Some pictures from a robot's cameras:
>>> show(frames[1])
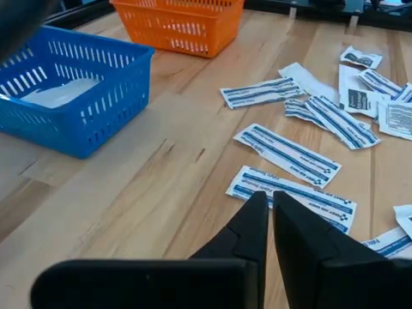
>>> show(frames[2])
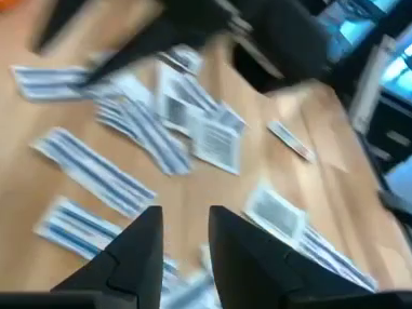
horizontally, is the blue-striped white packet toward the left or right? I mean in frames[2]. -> Left.
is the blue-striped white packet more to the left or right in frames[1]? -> Right.
